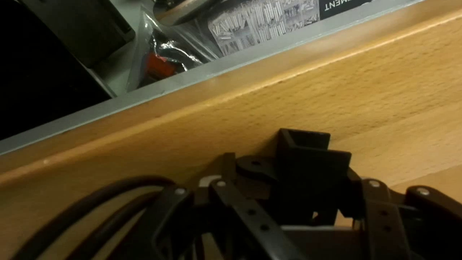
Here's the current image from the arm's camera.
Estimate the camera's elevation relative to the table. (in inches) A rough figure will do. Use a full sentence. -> The camera is 5 inches above the table.
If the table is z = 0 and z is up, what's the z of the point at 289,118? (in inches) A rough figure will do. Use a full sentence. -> Relative to the table, the height of the point at 289,118 is 0 inches.
